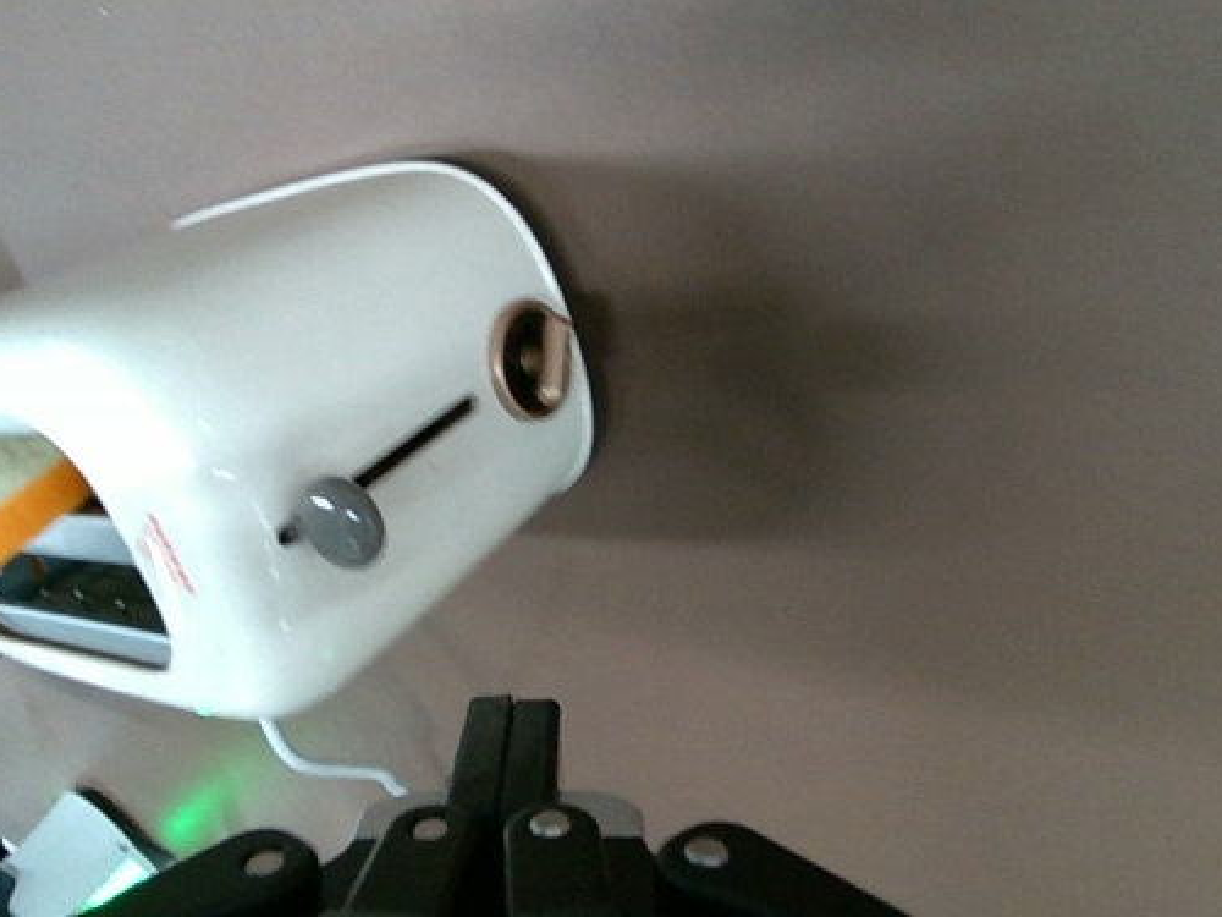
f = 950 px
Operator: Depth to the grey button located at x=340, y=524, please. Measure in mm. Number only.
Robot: 223
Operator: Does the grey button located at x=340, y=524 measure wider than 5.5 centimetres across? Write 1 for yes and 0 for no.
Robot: 0
